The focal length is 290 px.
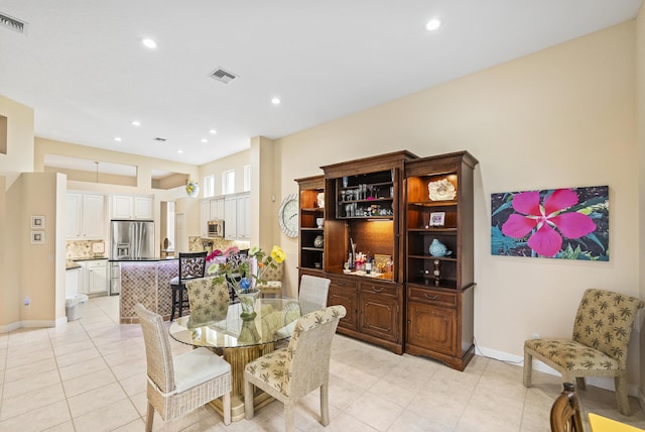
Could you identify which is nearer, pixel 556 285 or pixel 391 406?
pixel 391 406

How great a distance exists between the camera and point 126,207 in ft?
24.1

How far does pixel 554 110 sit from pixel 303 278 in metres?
3.28

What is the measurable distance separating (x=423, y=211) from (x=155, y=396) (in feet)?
11.2

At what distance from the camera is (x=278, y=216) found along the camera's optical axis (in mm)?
5980

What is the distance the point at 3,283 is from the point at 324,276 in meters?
4.83

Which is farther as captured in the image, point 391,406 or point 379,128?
point 379,128

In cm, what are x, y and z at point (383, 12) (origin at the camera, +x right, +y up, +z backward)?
(54, 181, -256)

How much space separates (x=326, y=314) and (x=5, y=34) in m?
4.09

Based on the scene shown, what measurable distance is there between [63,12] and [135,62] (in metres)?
0.77

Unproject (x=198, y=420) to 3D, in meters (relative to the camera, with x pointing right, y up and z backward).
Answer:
(-1.01, -1.65, -2.33)

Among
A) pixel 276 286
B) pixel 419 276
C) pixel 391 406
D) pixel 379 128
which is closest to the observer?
pixel 391 406

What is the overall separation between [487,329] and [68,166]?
398 inches

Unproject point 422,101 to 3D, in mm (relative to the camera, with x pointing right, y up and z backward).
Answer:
(1382, 1576, -3961)

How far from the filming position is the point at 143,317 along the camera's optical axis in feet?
6.46

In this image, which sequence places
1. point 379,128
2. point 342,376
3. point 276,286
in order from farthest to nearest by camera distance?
point 276,286, point 379,128, point 342,376

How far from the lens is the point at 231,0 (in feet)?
7.92

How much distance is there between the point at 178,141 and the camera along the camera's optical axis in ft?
20.8

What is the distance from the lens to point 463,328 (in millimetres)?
3127

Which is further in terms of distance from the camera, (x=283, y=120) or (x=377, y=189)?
(x=283, y=120)

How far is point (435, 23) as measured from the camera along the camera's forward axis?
8.83 feet

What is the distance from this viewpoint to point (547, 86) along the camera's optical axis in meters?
3.07

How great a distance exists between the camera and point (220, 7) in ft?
8.18
